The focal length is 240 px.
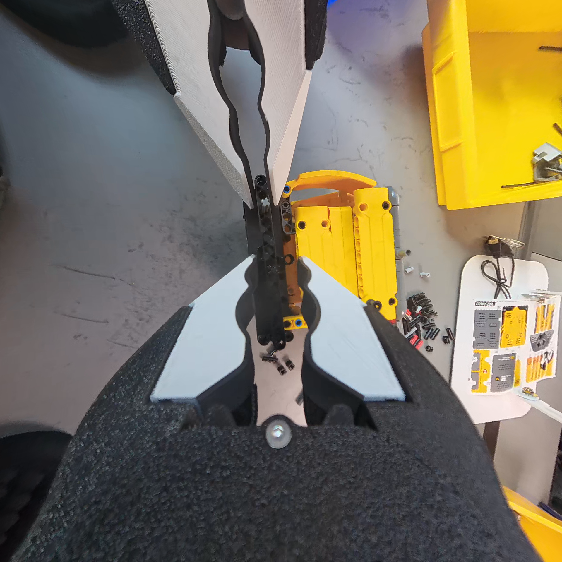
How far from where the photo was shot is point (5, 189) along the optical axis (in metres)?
0.174

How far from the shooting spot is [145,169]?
0.654 feet

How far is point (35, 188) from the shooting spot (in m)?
0.180

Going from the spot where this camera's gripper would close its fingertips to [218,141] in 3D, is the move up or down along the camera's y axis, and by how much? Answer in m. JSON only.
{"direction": "up", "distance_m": 0.056}

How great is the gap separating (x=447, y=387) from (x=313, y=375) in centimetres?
3.7

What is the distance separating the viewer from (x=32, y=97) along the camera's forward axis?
176mm

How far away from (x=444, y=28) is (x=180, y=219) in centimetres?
30.1

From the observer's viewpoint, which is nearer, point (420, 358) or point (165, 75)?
point (420, 358)

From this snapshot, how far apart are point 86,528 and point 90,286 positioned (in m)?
0.201

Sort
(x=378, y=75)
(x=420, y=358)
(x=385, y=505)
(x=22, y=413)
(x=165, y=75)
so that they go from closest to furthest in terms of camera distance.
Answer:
(x=385, y=505) < (x=420, y=358) < (x=165, y=75) < (x=22, y=413) < (x=378, y=75)

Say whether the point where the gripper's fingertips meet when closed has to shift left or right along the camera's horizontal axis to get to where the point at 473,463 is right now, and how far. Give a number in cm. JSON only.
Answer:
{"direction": "right", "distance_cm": 4.1}

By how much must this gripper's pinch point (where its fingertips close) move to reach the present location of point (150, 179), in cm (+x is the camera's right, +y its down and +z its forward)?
(-11.1, -7.2, 4.8)

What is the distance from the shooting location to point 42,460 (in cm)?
17.6

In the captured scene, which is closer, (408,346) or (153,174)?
(408,346)

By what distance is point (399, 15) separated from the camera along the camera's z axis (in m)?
0.256

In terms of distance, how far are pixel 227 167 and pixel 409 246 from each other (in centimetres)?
23.7

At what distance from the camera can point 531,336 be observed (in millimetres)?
332

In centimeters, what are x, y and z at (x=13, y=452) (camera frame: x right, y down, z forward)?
(-19.7, 12.6, 17.3)

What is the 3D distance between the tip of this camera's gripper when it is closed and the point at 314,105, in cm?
18.5

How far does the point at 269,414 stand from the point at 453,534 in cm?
22.9

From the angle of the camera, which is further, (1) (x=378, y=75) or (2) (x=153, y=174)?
(1) (x=378, y=75)

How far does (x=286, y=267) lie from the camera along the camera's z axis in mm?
161

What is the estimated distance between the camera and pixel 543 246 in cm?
34.3

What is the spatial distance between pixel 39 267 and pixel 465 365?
0.464 meters

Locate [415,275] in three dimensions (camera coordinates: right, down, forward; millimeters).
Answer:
(162, -7, 284)

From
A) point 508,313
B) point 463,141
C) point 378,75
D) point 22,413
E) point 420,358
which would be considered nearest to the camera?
point 420,358

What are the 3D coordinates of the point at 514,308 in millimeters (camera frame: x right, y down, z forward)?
(310, 36, 313)
